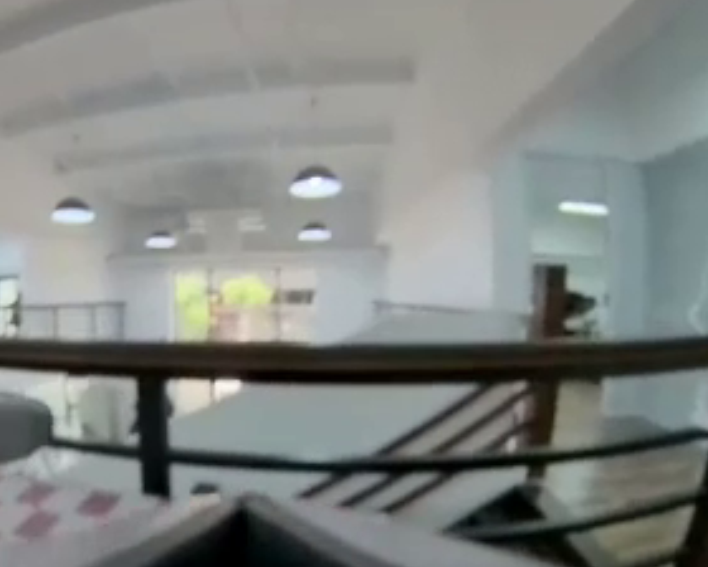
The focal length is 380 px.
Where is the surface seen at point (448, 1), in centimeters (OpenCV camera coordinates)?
(99.4, -254.3, 321.3)

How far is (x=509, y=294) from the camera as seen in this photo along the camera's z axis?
332.2 centimetres

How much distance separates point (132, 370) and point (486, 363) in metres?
0.67

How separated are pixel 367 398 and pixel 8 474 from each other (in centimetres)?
182.8

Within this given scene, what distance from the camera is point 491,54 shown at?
255.0 cm

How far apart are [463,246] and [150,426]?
3584 millimetres

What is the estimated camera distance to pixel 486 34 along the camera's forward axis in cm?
256.5

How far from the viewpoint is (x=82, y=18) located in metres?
2.60

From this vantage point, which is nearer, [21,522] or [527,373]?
[21,522]

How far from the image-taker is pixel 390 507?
6.931 feet

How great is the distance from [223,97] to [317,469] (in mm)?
4731

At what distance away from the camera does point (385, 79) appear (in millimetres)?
4336

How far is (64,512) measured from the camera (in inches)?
17.85

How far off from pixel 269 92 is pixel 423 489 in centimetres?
438.0

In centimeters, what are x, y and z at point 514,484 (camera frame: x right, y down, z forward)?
(104.2, 119.1, 221.1)

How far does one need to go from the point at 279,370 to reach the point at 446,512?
2044 millimetres

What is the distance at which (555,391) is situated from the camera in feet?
7.17

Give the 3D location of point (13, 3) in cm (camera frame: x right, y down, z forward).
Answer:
(-291.2, -280.1, 222.1)

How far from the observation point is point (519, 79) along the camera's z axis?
224.6cm
